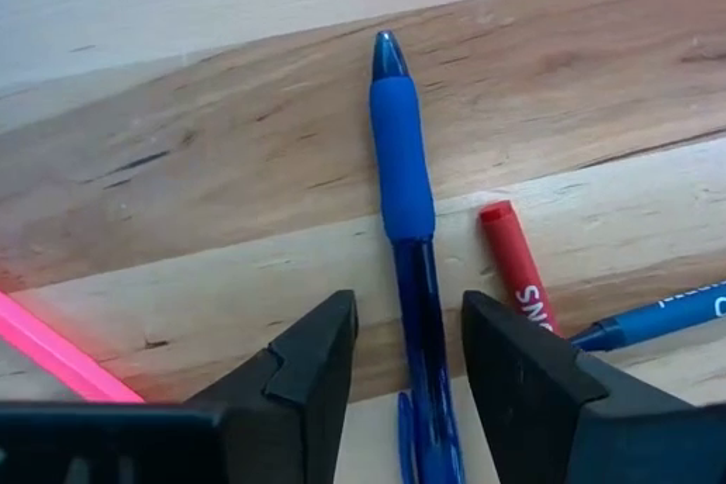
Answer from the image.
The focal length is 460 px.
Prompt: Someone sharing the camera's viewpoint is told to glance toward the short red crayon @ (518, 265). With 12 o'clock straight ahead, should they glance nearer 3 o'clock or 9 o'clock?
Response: 3 o'clock

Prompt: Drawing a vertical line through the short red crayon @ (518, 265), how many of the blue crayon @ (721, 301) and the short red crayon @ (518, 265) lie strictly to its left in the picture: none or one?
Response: none

